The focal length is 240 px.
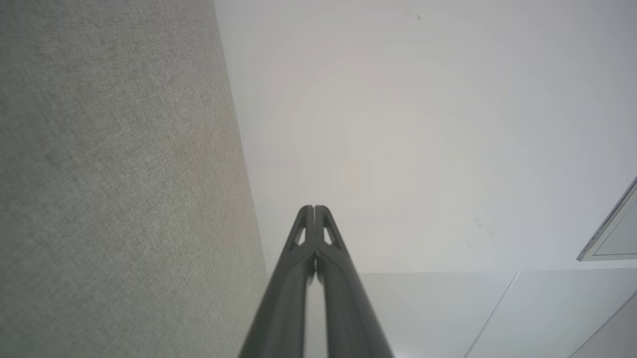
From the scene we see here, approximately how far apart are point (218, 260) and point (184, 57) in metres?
0.231

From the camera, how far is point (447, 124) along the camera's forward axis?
0.503 m

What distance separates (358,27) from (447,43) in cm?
16.3

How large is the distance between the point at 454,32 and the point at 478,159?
0.918 feet

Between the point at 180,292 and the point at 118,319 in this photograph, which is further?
the point at 180,292

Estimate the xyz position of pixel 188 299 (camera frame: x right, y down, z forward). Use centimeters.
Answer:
(-12.3, 12.6, 22.9)

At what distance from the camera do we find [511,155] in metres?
0.513

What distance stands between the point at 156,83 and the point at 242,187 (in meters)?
0.222

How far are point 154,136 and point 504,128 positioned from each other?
59.6 cm

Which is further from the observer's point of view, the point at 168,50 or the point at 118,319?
the point at 168,50

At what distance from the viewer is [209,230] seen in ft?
0.889

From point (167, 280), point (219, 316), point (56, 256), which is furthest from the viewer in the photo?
point (219, 316)

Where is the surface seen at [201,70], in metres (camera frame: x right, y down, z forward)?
(-0.129, -0.112, 0.271)

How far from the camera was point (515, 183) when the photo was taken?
54.6 cm

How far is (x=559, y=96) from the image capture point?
0.431 meters

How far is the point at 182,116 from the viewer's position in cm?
22.8

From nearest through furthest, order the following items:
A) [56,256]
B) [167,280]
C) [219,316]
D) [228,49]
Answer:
1. [56,256]
2. [167,280]
3. [219,316]
4. [228,49]

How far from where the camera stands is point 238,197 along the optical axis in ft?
1.217

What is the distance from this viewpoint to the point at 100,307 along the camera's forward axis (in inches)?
5.55

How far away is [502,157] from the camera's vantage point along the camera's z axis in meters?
0.520

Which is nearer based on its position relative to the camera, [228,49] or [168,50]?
[168,50]

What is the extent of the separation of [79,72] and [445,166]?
2.003ft

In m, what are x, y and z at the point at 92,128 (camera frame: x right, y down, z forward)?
(-0.131, -0.024, 0.137)
